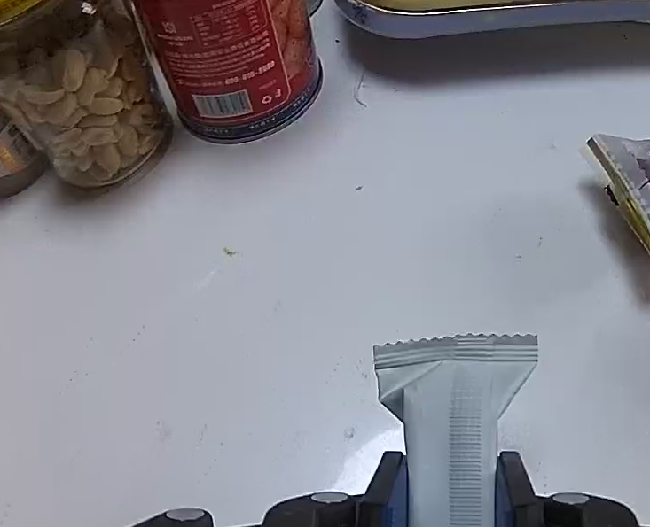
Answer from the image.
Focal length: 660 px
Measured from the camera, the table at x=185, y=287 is 27.6 cm away.
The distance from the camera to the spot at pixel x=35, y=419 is 25.7 cm.
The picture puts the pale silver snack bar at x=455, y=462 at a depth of 13.8 cm.
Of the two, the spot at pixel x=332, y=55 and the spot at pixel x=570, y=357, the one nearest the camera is the spot at pixel x=570, y=357.
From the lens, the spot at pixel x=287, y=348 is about 25.3 cm away.
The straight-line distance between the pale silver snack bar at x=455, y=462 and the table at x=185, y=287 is 16.7 cm.
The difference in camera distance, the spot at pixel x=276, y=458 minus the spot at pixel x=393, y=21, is -5.1 cm.
